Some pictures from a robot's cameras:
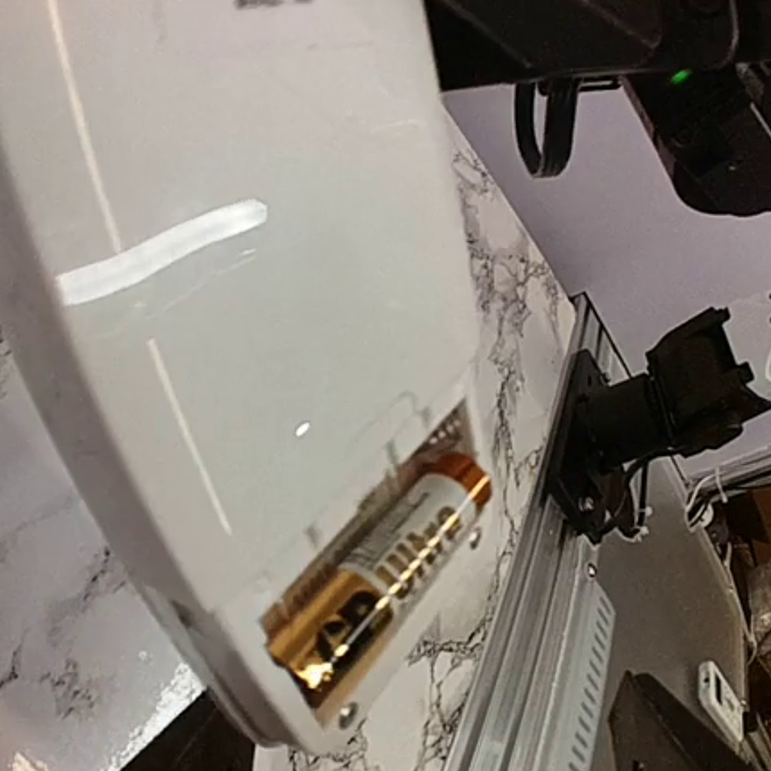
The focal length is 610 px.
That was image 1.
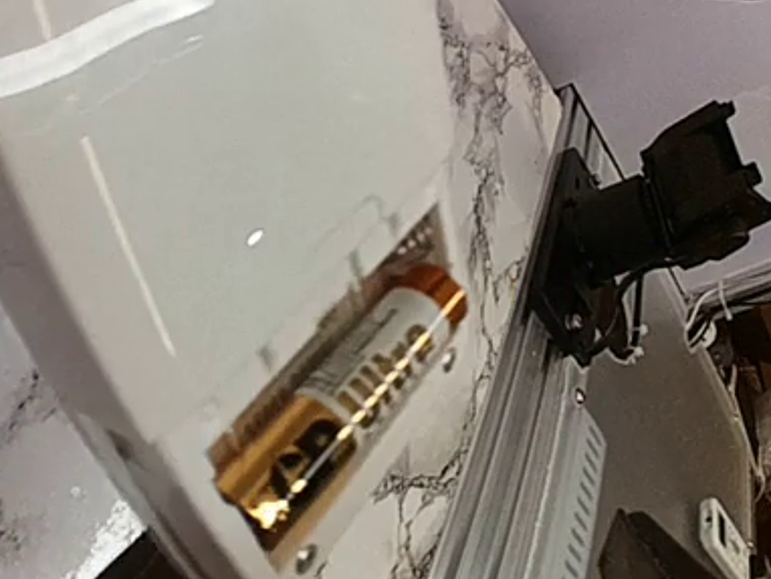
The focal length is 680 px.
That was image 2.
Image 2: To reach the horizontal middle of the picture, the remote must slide right.
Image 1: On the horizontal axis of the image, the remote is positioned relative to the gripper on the left.
